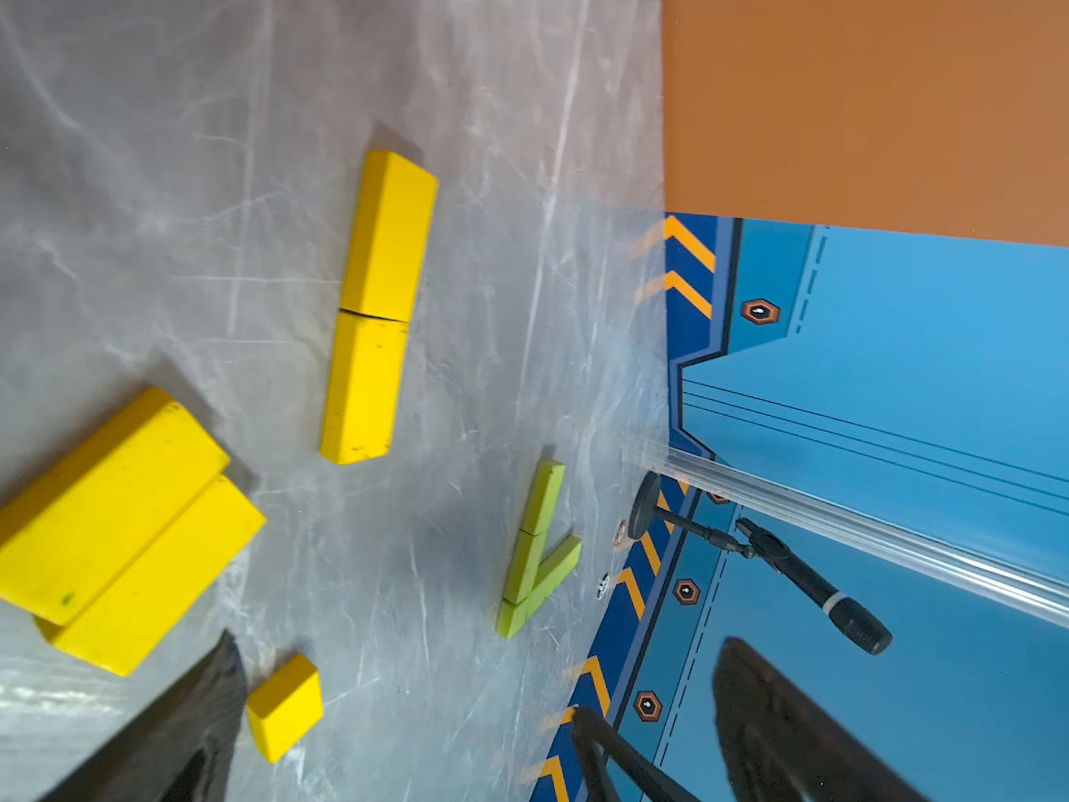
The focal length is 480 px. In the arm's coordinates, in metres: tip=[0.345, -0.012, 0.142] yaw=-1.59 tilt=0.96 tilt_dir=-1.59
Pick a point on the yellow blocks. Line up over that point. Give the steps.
Yellow blocks: pixel (107, 530)
Spot straight below the gripper: (193, 467)
Error right in the picture ≈ -0.026 m
Error up in the picture ≈ -0.006 m
Picture right, in the arm's axes = (cos(yaw), sin(yaw)) = (cos(-1.59), sin(-1.59)) = (-0.019, -1.000)
Picture up, in the arm's axes = (-sin(yaw), cos(yaw)) = (1.000, -0.019)
Move = error right · picture right + error up · picture up = -0.026 · (-0.019, -1.000) + (-0.006) · (1.000, -0.019) = (-0.006, 0.026) m
New position = tip + move = (0.345, -0.012) + (-0.006, 0.026) = (0.339, 0.014) m
Distance to move = √((-0.006)² + 0.026²) = 0.027 m
Lined up already (within 0.02 m)? 0.027 ≥ 0.02, so no
